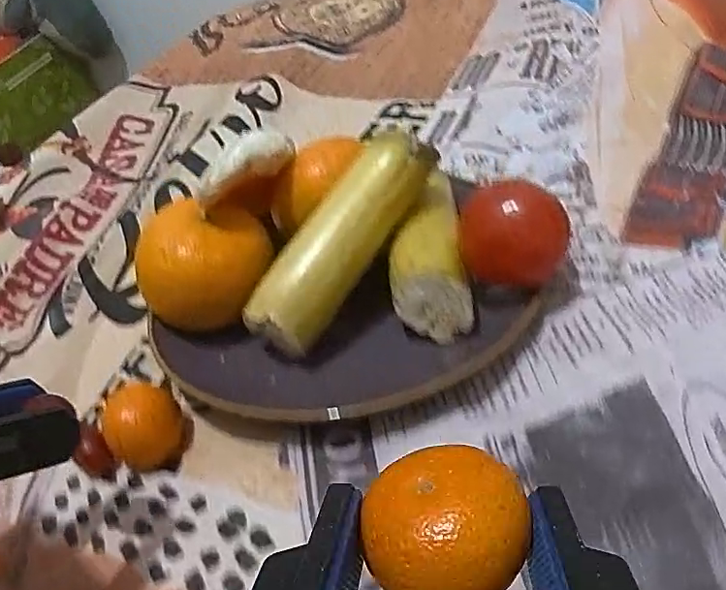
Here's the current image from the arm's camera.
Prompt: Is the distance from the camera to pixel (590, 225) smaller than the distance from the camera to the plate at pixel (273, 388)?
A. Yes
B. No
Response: B. No

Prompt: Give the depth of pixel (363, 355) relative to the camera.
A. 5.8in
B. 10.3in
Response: B. 10.3in

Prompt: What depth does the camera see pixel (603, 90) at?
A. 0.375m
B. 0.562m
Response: A. 0.375m

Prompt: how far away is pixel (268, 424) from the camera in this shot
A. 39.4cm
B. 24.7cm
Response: B. 24.7cm

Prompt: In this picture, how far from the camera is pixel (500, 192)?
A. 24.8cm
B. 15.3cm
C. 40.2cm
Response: A. 24.8cm

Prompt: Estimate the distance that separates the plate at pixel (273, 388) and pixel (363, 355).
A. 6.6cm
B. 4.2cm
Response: B. 4.2cm

